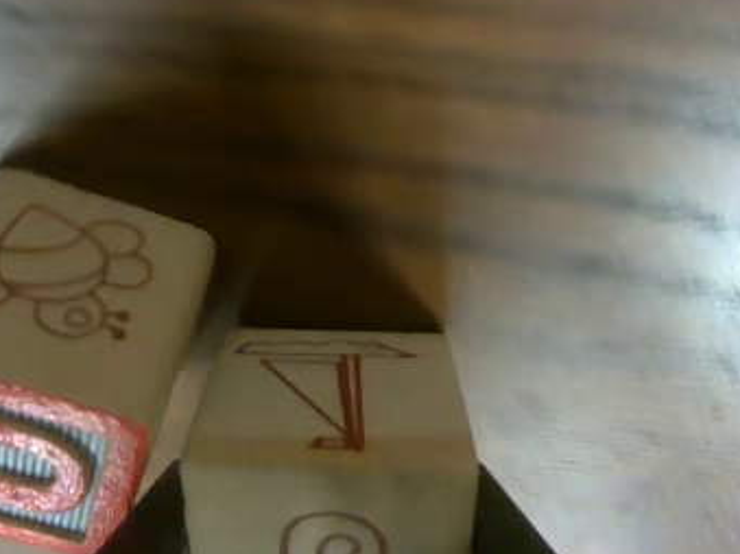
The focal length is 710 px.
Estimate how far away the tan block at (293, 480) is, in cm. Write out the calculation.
Actual size ≈ 2.9 cm
Endpoints: (184, 480), (474, 480)
Size in pixels = 474 − 184 = 290 px
Distance from the camera = focal length × actual size ÷ size in pixels = 710 × 2.9 ÷ 290 = 7.1 cm
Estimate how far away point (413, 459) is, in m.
0.070
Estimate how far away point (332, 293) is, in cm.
9.5
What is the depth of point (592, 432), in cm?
10.8
